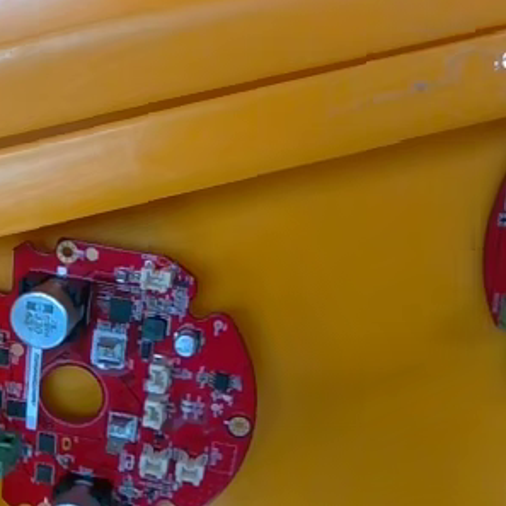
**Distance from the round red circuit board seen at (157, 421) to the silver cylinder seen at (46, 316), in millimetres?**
approximately 43 mm

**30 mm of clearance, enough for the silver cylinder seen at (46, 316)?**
yep

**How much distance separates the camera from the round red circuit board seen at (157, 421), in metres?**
approximately 0.190 m

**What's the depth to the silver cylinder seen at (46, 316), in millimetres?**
approximately 173 mm

